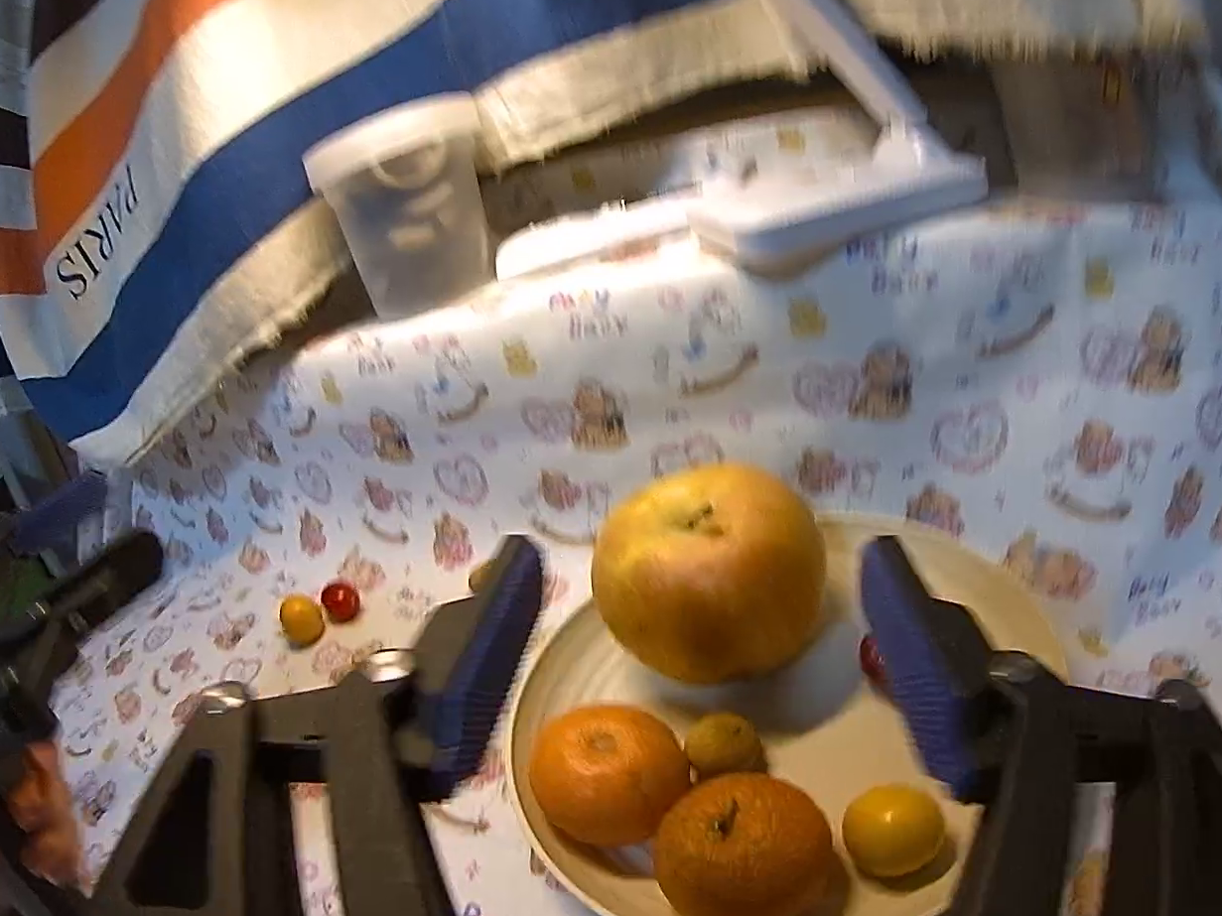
Question: is the big yellow apple narrow enough for a gripper opening of 14 centimeters?
Answer: yep

Question: The small red fruit seen at (x=341, y=601) is the destination. Which way should the plate seen at (x=832, y=735) be pushed: left or right?
Answer: left

Question: Direction check: does moving the big yellow apple to the small red fruit seen at (x=341, y=601) mean going left or right in the image?
Answer: left

Question: With respect to the picture, does the plate seen at (x=832, y=735) head down or up to reach the big yellow apple?
Answer: up

Question: If the robot picked up the small red fruit seen at (x=341, y=601) and set it down at the plate seen at (x=832, y=735), would the object move farther from the camera or closer to the camera?
Answer: closer

Question: relative to the camera, is the small red fruit seen at (x=341, y=601) farther or closer than the big yellow apple?
Answer: farther

